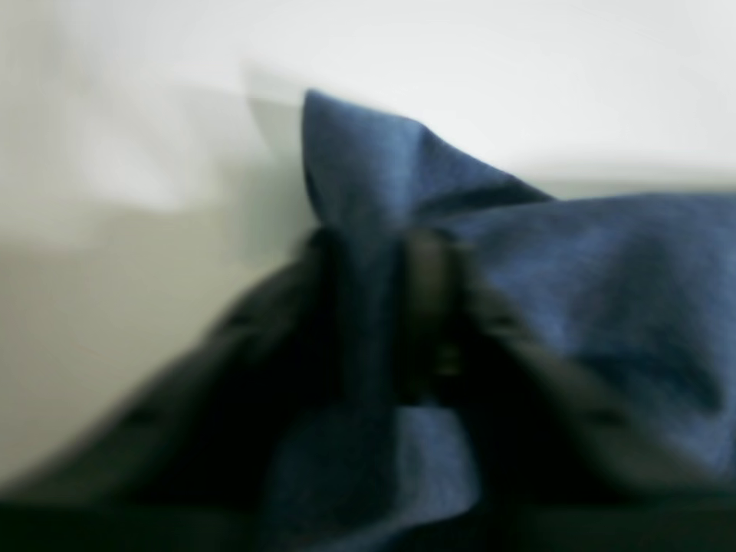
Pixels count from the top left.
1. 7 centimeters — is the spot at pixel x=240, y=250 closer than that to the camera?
no
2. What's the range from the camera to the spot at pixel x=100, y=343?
11 centimeters
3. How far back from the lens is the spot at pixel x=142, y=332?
11 centimeters
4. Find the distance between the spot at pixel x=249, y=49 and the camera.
12 centimeters
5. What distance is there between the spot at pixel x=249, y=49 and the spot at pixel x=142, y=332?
8 centimeters
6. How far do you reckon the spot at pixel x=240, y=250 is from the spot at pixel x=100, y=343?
4 centimeters
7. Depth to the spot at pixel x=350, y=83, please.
12 centimeters
